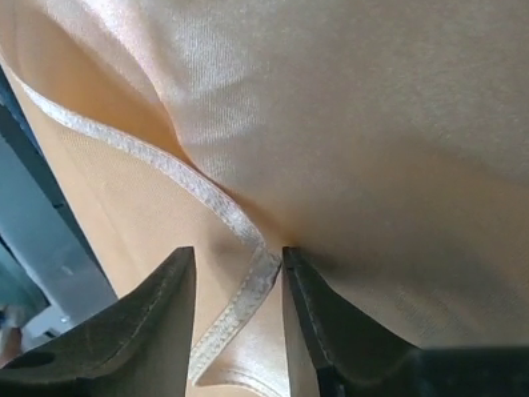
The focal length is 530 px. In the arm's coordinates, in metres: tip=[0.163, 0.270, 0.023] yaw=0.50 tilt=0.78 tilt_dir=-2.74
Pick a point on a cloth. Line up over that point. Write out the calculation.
Cloth: at (405, 73)
Spot straight below the gripper: (250, 249)
Offset right in the image ≈ 0.033 m
Offset up in the image ≈ 0.071 m
Image right, in the arm's axes = (cos(yaw), sin(yaw)) = (cos(0.50), sin(0.50)) = (0.878, 0.479)
Image up, in the arm's axes = (-sin(yaw), cos(yaw)) = (-0.479, 0.878)
Move = offset right × image right + offset up × image up = 0.033 × (0.878, 0.479) + 0.071 × (-0.479, 0.878) = (-0.005, 0.078) m
New position = tip + move = (0.163, 0.270) + (-0.005, 0.078) = (0.158, 0.348) m
Distance to move = √((-0.005)² + 0.078²) = 0.078 m
Lined up before the move (within 0.02 m)? 0.078 ≥ 0.02, so no
